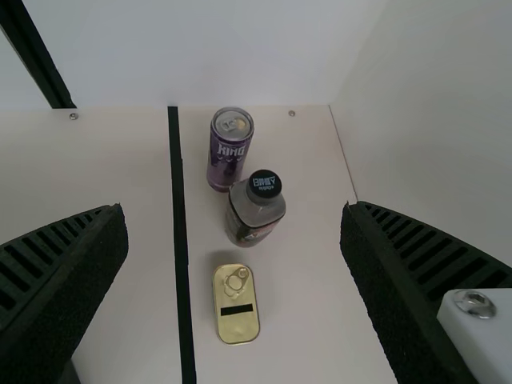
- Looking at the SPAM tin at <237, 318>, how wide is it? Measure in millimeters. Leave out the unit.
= 55
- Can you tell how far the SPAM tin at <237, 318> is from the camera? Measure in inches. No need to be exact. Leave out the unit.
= 16
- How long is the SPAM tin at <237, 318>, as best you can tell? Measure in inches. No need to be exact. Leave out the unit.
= 4
